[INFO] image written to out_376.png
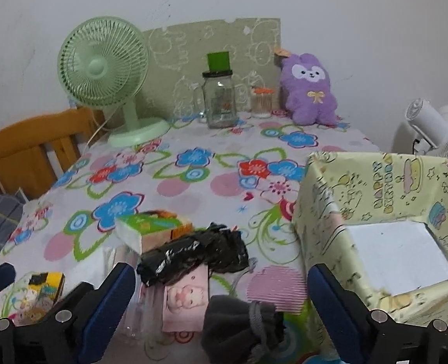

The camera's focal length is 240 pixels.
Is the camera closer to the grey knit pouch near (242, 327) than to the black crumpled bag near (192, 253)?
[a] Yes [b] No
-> a
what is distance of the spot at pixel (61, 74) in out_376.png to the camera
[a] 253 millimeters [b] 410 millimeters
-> b
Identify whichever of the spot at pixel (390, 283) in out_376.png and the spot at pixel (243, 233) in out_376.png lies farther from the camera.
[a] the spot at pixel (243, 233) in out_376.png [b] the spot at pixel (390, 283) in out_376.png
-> a
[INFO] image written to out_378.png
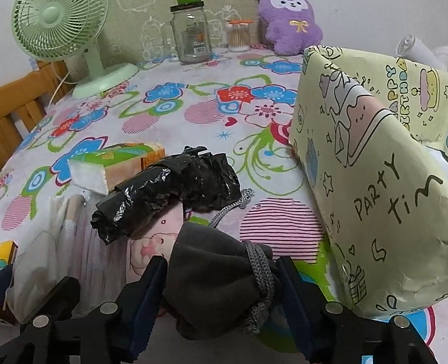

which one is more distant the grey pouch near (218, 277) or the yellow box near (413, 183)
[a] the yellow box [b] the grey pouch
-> b
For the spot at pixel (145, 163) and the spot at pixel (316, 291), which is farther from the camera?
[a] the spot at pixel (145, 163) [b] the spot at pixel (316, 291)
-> a
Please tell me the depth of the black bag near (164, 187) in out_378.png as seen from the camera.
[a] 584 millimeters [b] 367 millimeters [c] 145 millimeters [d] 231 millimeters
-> c
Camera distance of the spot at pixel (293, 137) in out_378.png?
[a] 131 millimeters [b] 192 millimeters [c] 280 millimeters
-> b
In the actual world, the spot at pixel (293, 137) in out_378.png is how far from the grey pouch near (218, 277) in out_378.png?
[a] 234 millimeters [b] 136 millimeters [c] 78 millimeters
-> b
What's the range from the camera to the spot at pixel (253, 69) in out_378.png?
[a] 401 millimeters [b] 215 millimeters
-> a
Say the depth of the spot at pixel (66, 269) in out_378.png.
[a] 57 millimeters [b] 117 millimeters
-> b
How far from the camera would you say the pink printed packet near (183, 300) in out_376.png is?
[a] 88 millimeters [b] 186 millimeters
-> b
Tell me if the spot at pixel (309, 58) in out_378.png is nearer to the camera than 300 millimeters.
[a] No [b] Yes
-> b
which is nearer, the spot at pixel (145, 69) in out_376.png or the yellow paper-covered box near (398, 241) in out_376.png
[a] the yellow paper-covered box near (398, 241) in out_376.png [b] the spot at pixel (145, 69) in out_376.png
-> a
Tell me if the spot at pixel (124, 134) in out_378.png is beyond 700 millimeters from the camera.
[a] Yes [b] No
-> b
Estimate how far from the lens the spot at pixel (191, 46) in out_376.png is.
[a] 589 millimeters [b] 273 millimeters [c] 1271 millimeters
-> a
